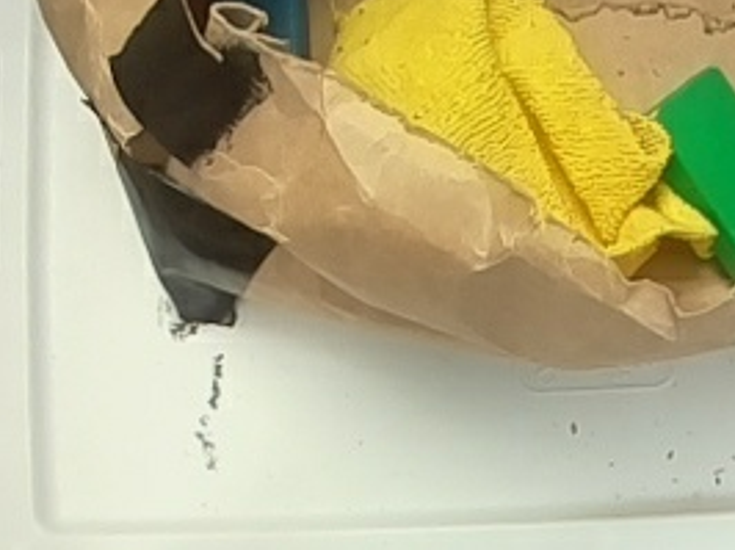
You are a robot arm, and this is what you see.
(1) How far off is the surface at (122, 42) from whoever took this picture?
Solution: It's 19.0 cm away.
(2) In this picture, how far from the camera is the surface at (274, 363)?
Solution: Approximately 29.5 cm.
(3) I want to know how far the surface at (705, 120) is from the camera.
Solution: The surface at (705, 120) sits about 25.9 cm away.
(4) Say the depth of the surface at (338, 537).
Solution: It's about 27.9 cm away.
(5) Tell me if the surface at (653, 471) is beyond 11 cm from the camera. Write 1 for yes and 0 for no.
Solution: 1
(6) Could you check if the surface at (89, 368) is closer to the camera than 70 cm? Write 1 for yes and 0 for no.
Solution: 1
